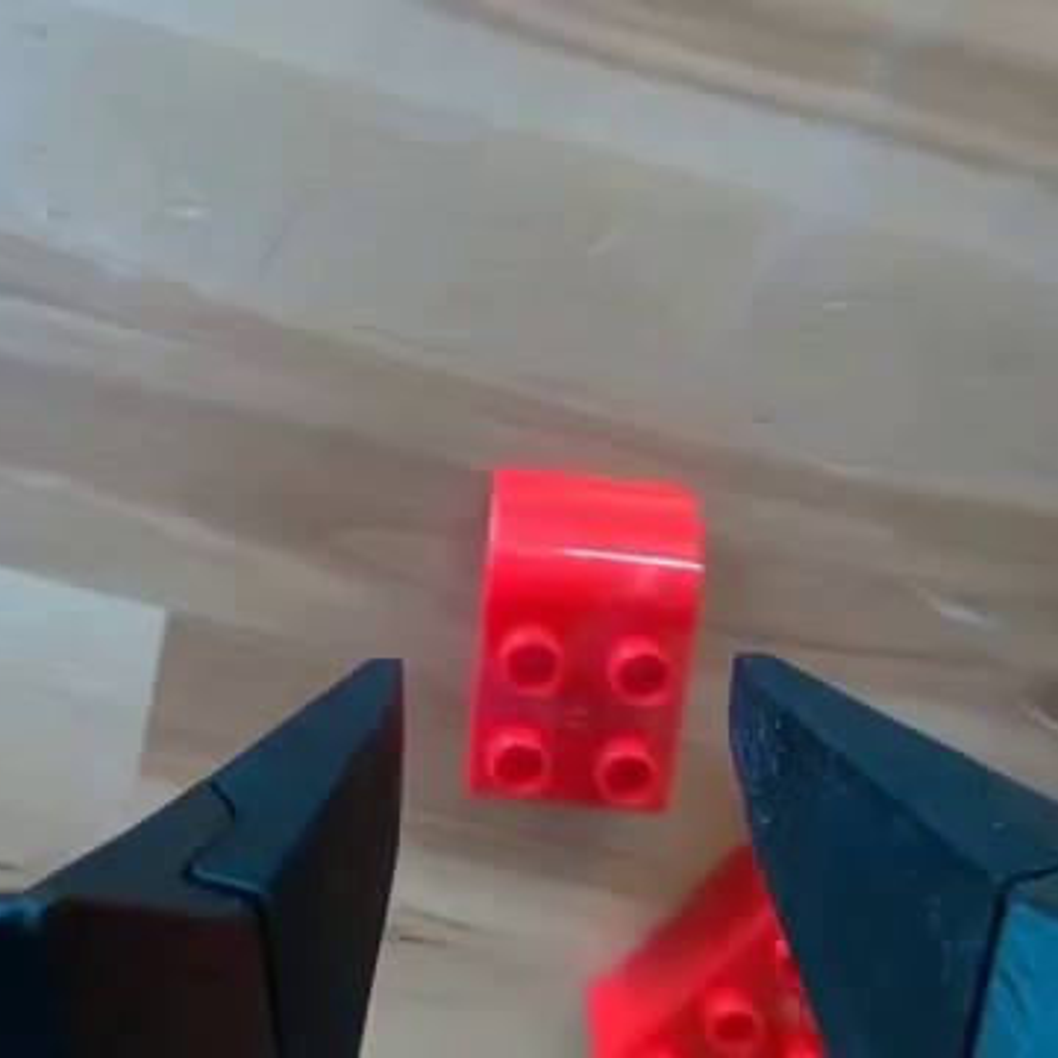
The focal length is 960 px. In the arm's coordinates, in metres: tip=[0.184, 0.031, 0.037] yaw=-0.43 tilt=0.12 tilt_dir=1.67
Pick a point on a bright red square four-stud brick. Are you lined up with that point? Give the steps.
Bright red square four-stud brick: pixel (592, 677)
Where the gripper would land: (574, 602)
Gap right in the picture ≈ 0.003 m
Gap up in the picture ≈ -0.012 m
Picture right, in the arm's axes = (cos(yaw), sin(yaw)) = (cos(-0.43), sin(-0.43)) = (0.909, -0.417)
Picture up, in the arm's axes = (-sin(yaw), cos(yaw)) = (0.417, 0.909)
Move = gap right × picture right + gap up × picture up = 0.003 × (0.909, -0.417) + (-0.012) × (0.417, 0.909) = (-0.002, -0.012) m
Goal = tip + move = (0.184, 0.031) + (-0.002, -0.012) = (0.182, 0.019) m
Length of the move = √((-0.002)² + (-0.012)²) = 0.012 m
Lined up (within 0.02 m)? 0.012 < 0.02, so yes
